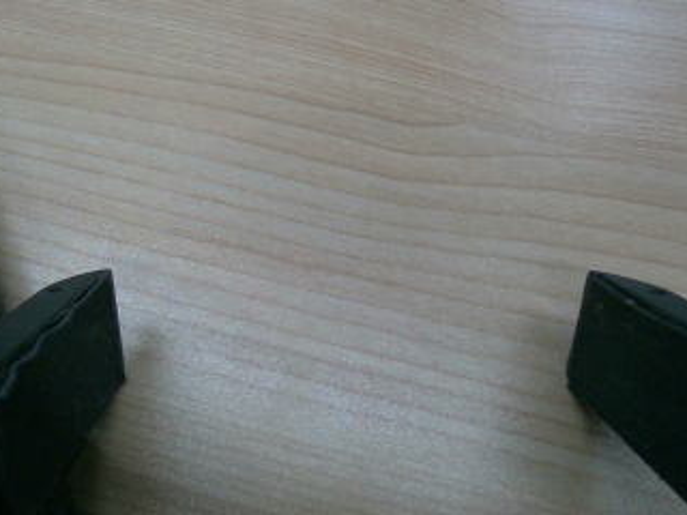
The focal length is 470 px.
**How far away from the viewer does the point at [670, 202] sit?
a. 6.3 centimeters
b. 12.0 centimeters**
b

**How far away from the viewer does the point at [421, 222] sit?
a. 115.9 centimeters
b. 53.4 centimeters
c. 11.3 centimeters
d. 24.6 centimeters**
c

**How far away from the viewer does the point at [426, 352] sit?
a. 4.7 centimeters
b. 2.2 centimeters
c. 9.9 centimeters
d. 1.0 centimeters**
c

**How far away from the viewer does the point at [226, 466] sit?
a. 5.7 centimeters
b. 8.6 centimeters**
b

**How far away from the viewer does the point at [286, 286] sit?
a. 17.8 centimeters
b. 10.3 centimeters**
b

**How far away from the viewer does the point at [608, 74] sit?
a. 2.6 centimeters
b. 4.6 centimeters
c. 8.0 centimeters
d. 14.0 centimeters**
d

